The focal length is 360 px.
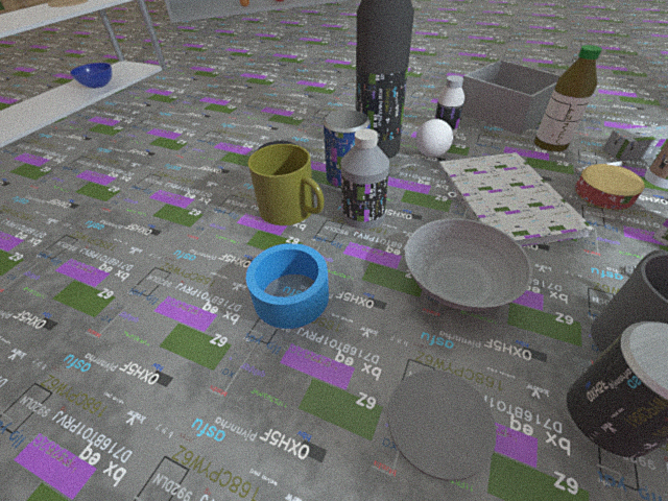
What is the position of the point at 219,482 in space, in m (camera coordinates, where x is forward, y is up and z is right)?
(0.319, -0.205, -0.101)

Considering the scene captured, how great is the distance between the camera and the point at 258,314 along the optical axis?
0.439 metres

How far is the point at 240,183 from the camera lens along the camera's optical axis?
0.647m

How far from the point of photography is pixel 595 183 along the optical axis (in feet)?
1.819

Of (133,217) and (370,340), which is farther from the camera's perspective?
(133,217)

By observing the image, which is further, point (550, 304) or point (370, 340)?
point (550, 304)

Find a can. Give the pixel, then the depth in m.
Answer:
(625, 394), 0.280 m

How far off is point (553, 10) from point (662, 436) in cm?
169.1

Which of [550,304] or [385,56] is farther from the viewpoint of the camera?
[385,56]

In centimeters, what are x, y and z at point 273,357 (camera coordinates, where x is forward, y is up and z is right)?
(40.3, -11.9, -6.7)

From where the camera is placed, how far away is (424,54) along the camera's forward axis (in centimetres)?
110.4

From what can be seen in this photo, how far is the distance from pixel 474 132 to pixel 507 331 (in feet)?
1.597

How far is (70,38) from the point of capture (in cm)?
136.9

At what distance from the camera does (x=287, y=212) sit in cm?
54.2

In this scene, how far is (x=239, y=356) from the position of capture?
405mm

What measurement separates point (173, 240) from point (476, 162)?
52.4cm

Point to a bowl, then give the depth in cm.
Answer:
(468, 264), 48.6 cm

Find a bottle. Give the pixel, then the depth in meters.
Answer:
[364,182], 0.489 meters

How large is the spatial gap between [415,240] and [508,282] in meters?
0.123

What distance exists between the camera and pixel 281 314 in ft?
1.340
